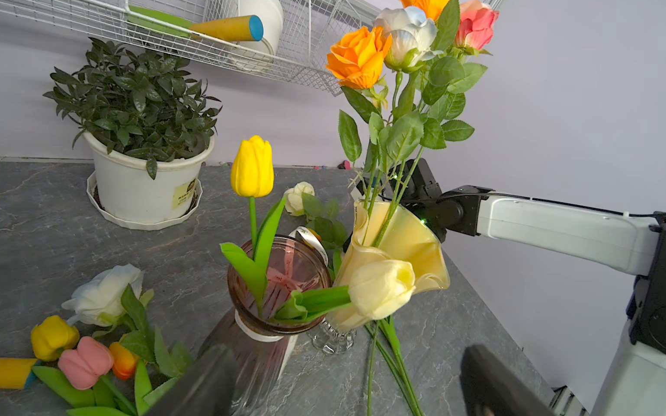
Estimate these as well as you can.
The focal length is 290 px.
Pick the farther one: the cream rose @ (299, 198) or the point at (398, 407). The cream rose @ (299, 198)
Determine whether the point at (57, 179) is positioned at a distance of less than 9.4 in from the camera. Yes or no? No
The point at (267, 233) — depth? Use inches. Approximately 10.5 in
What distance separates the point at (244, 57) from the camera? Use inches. Approximately 15.7 in
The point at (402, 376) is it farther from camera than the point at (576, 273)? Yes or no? No
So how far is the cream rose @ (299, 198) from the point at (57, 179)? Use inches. Approximately 15.8 in
